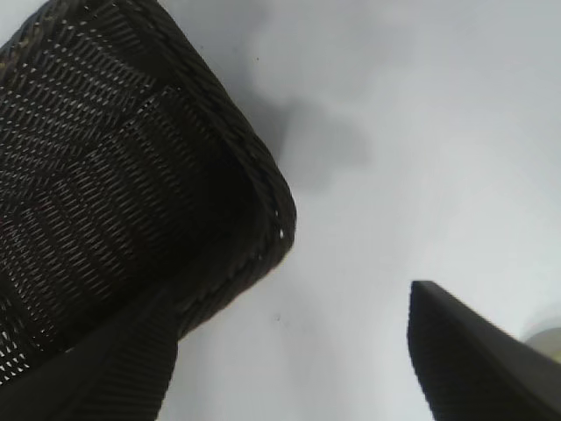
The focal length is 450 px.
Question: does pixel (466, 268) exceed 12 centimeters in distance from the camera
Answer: yes

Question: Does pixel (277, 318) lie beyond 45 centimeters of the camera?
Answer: no

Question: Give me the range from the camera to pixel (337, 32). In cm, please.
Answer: 32

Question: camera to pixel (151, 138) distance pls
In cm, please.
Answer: 32

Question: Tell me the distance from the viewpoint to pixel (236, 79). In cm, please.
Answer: 33

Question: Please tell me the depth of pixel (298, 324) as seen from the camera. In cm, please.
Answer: 31

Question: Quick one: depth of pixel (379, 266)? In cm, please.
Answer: 30

